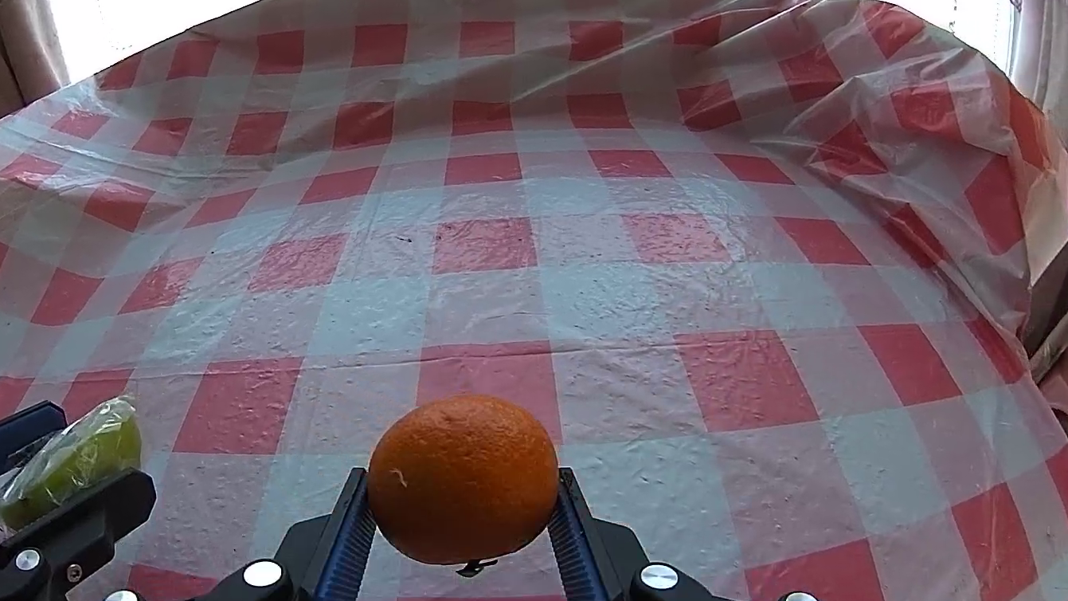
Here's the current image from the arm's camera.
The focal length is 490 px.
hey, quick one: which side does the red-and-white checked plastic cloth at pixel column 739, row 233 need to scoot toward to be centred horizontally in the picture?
left
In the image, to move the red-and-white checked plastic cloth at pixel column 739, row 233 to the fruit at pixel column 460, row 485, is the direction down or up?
down
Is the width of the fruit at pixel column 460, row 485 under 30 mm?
Nope
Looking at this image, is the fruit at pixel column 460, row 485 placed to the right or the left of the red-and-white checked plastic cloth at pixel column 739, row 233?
left
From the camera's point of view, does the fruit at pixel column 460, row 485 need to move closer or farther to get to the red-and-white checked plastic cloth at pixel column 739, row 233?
farther
